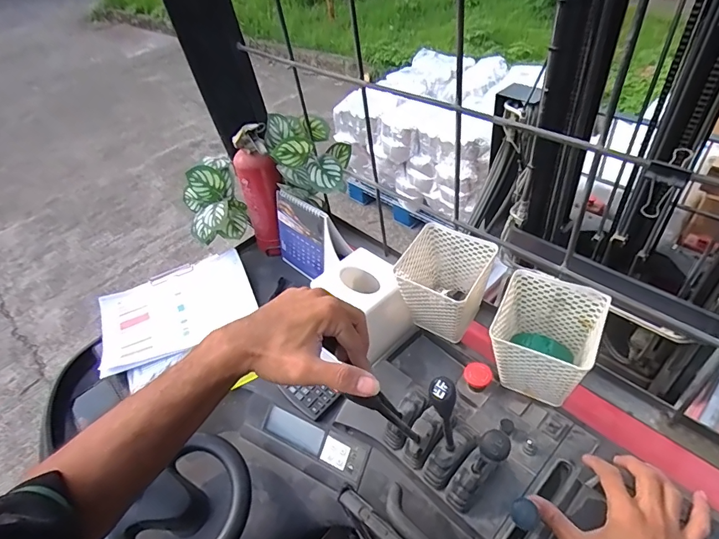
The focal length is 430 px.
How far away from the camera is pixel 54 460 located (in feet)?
1.192

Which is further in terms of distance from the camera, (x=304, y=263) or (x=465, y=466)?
(x=304, y=263)

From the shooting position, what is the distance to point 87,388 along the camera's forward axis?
0.837 meters

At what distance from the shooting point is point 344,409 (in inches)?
26.40

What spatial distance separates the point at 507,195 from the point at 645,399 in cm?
132.3

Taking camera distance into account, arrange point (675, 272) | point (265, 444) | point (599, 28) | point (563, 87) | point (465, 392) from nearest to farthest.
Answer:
point (465, 392), point (265, 444), point (599, 28), point (563, 87), point (675, 272)

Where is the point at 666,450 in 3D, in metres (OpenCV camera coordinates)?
(0.431, 0.255, 0.604)

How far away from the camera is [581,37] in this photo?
3.879 ft

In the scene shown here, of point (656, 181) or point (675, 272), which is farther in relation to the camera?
point (675, 272)

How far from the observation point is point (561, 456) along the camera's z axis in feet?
1.806

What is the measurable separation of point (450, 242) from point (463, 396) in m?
0.236

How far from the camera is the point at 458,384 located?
26.00 inches

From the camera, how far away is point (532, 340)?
586mm

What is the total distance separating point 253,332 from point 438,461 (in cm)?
31.8

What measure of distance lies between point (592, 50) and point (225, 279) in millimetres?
1157

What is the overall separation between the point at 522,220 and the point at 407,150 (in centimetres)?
122.4

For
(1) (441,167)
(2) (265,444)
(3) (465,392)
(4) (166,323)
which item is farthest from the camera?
(1) (441,167)

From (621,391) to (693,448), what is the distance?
0.098 meters

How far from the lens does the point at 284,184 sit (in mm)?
856

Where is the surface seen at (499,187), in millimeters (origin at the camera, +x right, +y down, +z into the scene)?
(576, -339, 1769)

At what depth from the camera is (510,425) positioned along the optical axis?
0.574 m

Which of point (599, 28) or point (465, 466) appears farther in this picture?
point (599, 28)

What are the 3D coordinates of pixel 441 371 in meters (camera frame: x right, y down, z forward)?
(0.132, 0.164, 0.690)
